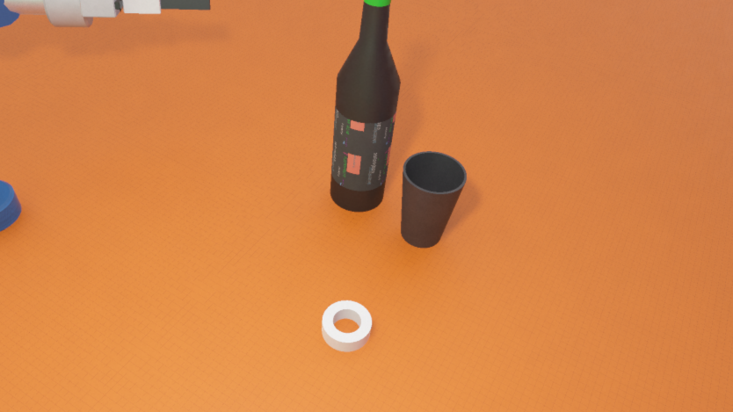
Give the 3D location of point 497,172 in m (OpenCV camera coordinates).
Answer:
(0.197, -0.051, 0.869)

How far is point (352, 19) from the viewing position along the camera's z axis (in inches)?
46.25

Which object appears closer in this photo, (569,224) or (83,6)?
(83,6)

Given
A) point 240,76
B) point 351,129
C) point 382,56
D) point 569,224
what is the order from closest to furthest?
point 382,56
point 351,129
point 569,224
point 240,76

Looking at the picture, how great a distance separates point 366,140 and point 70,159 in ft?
1.43

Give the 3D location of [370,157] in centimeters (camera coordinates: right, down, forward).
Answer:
(0.5, -6.1, 71.7)

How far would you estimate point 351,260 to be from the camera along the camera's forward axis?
72.2 cm

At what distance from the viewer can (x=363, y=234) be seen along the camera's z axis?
0.75 metres

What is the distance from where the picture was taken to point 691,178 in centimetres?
90.0

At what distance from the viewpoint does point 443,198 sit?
669 millimetres

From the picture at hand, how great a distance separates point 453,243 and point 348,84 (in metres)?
0.25

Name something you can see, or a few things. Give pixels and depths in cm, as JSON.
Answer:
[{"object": "bottle", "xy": [365, 112], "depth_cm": 66.7}, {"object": "cup", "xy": [428, 206], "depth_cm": 68.0}]

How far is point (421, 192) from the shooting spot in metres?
0.67

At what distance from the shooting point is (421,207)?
0.69m

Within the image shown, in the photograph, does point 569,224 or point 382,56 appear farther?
point 569,224

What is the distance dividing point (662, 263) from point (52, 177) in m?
0.83

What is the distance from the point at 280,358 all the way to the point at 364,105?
29.8 cm

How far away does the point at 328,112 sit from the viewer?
3.089 feet
